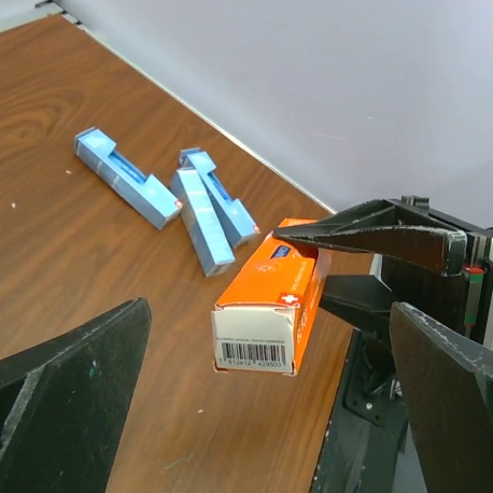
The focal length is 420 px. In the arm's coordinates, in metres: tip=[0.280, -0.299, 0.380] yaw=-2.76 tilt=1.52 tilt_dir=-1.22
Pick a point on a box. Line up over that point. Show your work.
Box: pixel (263, 305)
Where the gripper would land: (226, 348)
Error right in the image ~ 0.007 m
Error up in the image ~ 0.013 m
Image right, in the arm's axes = (cos(yaw), sin(yaw)) = (cos(-2.76), sin(-2.76)) = (-0.928, -0.372)
Image up, in the arm's axes = (-sin(yaw), cos(yaw)) = (0.372, -0.928)
Move = error right * image right + error up * image up = 0.007 * (-0.928, -0.372) + 0.013 * (0.372, -0.928) = (-0.002, -0.015) m
Goal = tip + move = (0.280, -0.299) + (-0.002, -0.015) = (0.278, -0.314) m
Length of the move = sqrt((-0.002)**2 + (-0.015)**2) = 0.015 m
Lined up to begin with (within 0.02 m)? 0.015 < 0.02, so yes
